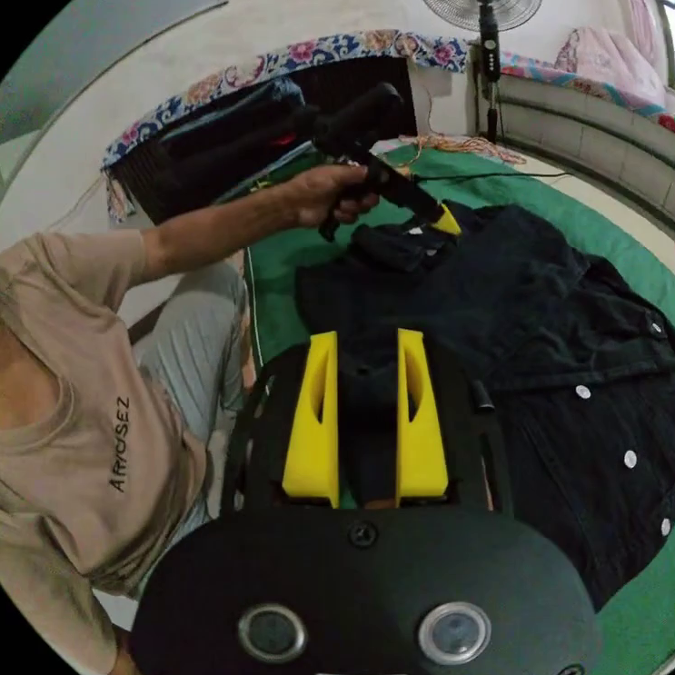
Input: How far off is the spot at <223, 207> from whoever took this picture?
1) 17 centimeters
2) 29 centimeters
3) 10 centimeters
Output: 2
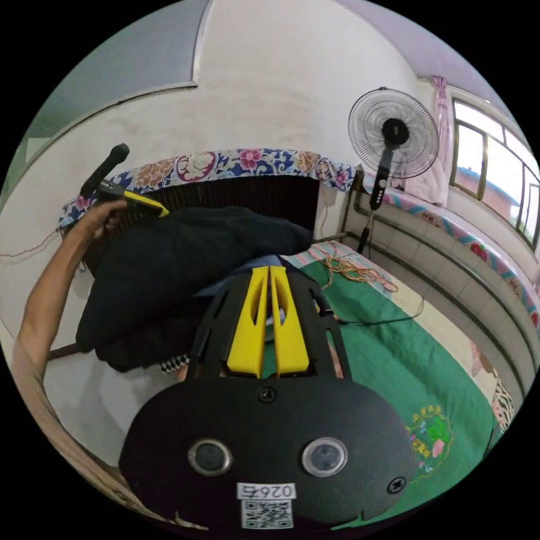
Input: How far off is the spot at <385, 293> from whoever took this picture?
1) 165 centimeters
2) 104 centimeters
3) 262 centimeters
4) 65 centimeters
Output: 4
